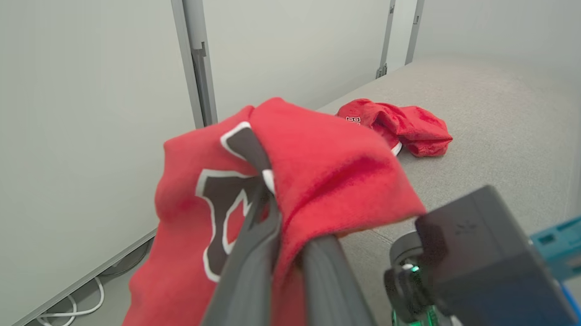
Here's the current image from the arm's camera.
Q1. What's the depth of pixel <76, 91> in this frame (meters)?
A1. 0.543

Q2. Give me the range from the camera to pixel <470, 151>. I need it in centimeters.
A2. 53.7

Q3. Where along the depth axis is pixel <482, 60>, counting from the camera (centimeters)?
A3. 111.4

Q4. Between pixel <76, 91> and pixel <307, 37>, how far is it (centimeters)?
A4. 69.2

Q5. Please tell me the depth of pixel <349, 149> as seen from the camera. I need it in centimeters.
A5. 8.7

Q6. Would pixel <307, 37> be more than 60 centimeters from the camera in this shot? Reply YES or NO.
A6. YES

